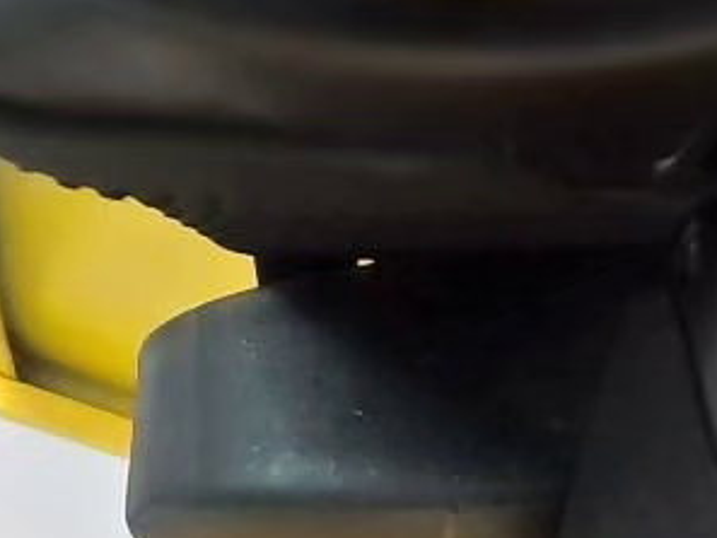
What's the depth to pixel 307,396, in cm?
About 8.1 centimeters.
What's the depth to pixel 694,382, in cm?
About 5.7 centimeters.
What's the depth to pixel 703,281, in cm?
About 5.8 centimeters.
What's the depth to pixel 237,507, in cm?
About 7.8 centimeters.
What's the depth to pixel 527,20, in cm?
About 5.0 centimeters.
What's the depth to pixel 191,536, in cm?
About 8.1 centimeters.
